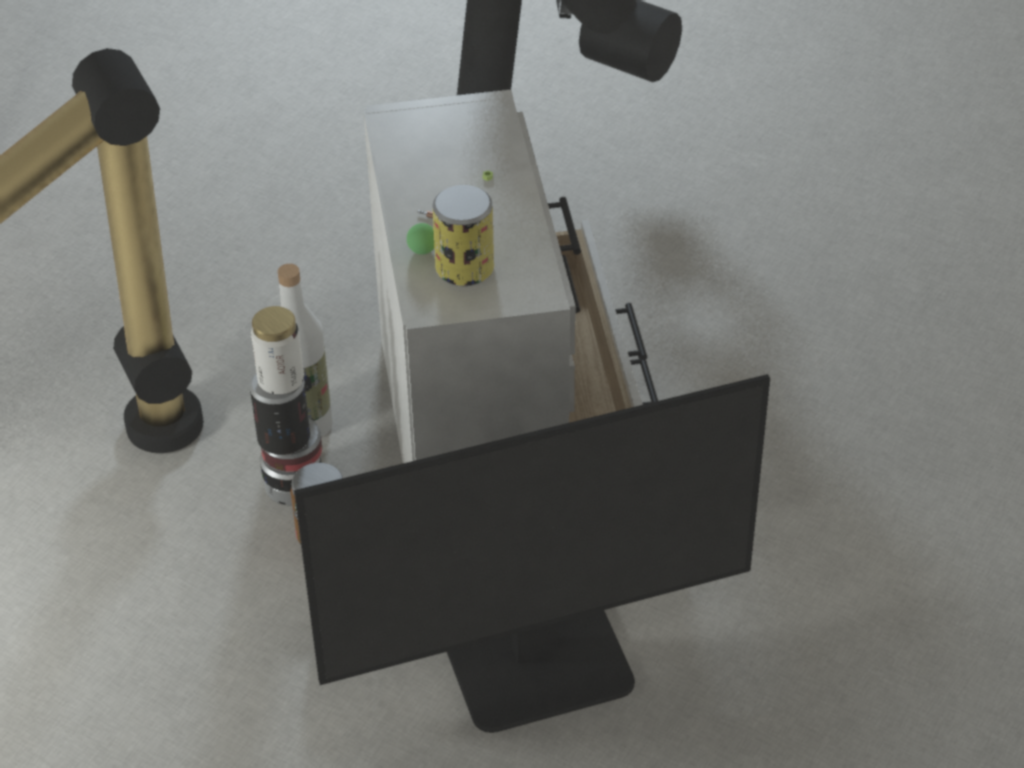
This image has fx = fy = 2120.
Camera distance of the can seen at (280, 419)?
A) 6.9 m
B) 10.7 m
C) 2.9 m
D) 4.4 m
C) 2.9 m

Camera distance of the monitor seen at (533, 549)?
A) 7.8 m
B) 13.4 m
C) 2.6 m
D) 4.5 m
C) 2.6 m

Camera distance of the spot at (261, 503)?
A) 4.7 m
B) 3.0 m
B) 3.0 m

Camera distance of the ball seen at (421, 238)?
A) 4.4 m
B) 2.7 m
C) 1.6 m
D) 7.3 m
B) 2.7 m

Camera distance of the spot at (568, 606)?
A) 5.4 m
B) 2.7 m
B) 2.7 m

